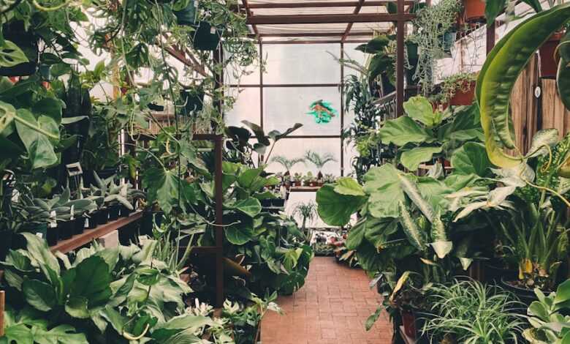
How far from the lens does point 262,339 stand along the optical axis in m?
4.09

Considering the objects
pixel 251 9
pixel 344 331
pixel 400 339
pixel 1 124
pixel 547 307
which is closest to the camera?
pixel 1 124

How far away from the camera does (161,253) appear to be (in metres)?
2.87

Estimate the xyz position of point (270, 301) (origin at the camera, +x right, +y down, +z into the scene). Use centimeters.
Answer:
(-10, 92, 360)

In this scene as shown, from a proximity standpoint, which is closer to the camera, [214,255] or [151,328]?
[151,328]

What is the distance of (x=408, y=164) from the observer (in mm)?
3260

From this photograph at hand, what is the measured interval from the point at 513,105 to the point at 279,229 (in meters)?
2.34

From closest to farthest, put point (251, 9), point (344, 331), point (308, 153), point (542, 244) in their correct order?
1. point (542, 244)
2. point (344, 331)
3. point (251, 9)
4. point (308, 153)

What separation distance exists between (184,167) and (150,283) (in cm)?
124

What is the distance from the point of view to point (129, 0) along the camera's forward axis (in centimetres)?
184

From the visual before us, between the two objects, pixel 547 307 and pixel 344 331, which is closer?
pixel 547 307

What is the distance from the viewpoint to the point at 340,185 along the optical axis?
2998 mm

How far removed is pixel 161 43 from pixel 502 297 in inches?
69.5

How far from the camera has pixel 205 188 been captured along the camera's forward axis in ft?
12.4

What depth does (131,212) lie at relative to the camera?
3.18 metres

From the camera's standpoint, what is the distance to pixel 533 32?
2.23 ft

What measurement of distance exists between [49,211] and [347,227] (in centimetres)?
612

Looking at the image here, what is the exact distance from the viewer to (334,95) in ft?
26.8

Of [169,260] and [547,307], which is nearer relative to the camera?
[547,307]

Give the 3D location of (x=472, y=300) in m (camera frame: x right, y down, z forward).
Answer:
(0.77, 0.52, 2.07)

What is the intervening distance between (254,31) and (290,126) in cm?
173

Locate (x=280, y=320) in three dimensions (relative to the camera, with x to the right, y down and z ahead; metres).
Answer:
(-0.04, 1.34, 4.59)

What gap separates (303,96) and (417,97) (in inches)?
191
